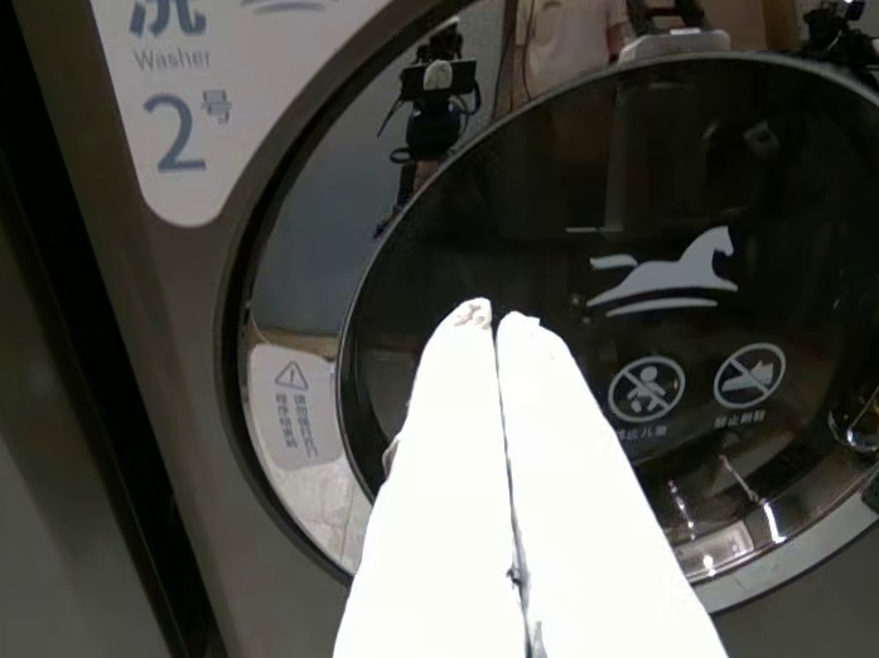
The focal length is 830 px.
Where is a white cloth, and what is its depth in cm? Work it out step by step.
Position in the image: (571, 9)
Endpoints: (516, 38), (608, 31)
Size in pixels = √((608 - 516)² + (38 - 31)²) = 92 px
True size ≈ 4.6 cm
Depth = focal length × true size / size in pixels = 830 × 4.6 / 92 = 41.5 cm
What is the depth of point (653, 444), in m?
0.578
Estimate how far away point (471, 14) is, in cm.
39.0
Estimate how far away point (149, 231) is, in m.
0.449
